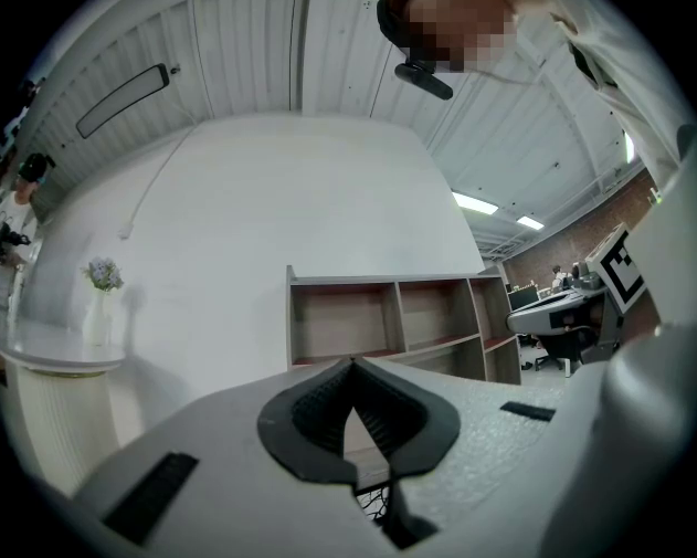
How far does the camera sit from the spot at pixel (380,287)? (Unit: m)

Approximately 0.540 m

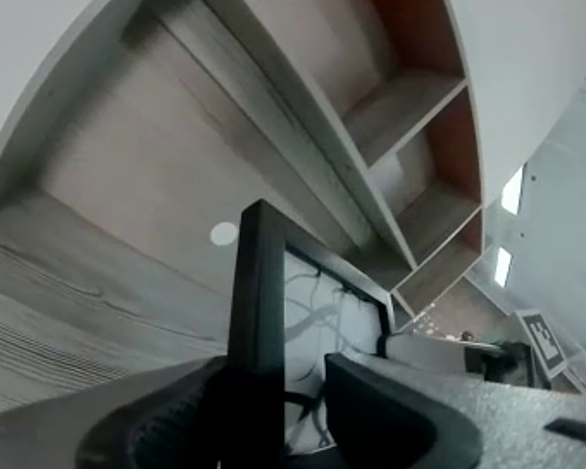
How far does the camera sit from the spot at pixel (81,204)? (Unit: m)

Approximately 0.319 m

